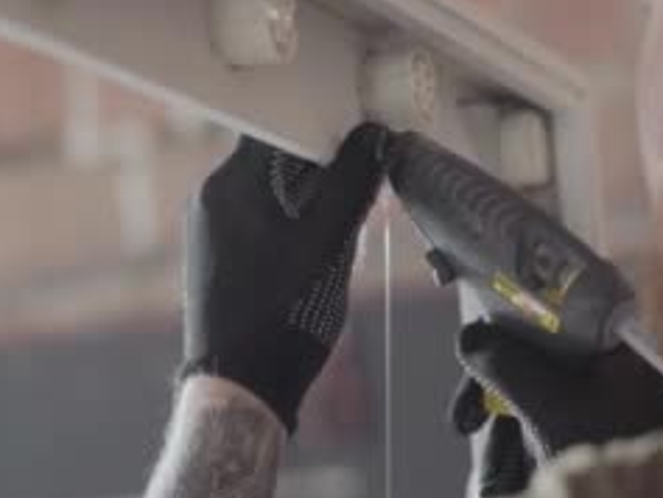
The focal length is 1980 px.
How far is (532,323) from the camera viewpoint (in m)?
0.94

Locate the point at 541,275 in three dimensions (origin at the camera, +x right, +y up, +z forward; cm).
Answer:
(10, -1, 92)

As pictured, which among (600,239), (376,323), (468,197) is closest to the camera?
(468,197)

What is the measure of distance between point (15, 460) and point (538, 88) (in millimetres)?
1075

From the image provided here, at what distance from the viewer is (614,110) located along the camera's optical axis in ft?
6.42

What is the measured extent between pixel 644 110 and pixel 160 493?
29 cm

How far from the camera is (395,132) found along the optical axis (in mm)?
944

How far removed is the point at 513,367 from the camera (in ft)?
3.17

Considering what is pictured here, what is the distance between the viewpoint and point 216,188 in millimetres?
961

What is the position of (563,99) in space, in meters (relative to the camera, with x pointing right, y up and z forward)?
(0.13, 0.09, 1.14)

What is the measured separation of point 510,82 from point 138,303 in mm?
1130

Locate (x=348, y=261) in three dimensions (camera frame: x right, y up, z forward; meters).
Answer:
(0.01, -0.01, 0.97)

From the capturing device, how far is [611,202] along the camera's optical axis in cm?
196

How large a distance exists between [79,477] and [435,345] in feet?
1.43

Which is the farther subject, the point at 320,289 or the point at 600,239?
the point at 600,239

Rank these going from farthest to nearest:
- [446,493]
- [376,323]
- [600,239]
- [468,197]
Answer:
[376,323] > [446,493] > [600,239] > [468,197]

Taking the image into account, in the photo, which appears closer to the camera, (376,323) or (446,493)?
(446,493)

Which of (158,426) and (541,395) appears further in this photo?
(158,426)

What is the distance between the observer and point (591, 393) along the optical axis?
0.98 metres

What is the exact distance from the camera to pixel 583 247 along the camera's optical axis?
3.01ft

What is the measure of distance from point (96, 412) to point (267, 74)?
118 cm

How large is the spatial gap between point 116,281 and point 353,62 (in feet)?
4.11

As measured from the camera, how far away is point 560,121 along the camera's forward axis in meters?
1.15
